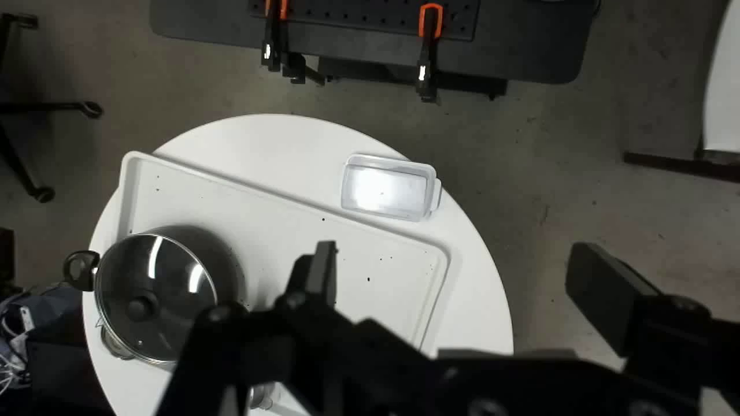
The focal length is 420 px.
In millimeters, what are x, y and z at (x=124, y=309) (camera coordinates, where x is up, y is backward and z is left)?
(-191, -805, 467)

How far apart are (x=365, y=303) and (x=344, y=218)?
175mm

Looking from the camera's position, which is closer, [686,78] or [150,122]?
[686,78]

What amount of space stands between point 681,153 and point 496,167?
556mm

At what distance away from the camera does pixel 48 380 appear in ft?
4.42

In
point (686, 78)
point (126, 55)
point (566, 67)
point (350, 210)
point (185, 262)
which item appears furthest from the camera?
point (126, 55)

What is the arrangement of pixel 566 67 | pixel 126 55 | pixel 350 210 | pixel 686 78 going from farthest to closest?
pixel 126 55
pixel 686 78
pixel 350 210
pixel 566 67

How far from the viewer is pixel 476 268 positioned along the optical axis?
2.465 ft

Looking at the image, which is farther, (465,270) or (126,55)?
(126,55)

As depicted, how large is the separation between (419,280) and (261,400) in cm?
39.8

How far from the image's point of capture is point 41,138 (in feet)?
5.83

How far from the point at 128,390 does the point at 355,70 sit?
3.551 feet

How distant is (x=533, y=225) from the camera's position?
1435 mm

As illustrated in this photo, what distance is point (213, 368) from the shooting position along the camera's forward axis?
0.293ft

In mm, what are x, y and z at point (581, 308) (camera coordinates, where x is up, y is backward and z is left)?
(-36, -152, -75)

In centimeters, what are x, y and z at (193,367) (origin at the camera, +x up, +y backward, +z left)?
(-3.4, -9.0, 3.8)

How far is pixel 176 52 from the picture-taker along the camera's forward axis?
1589mm

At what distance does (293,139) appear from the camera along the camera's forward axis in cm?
79.3

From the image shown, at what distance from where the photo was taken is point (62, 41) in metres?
1.67

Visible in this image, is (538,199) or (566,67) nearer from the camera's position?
(566,67)

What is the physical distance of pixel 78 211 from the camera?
1.80m

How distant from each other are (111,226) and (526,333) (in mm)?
1314

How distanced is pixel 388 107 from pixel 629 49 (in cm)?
76.5
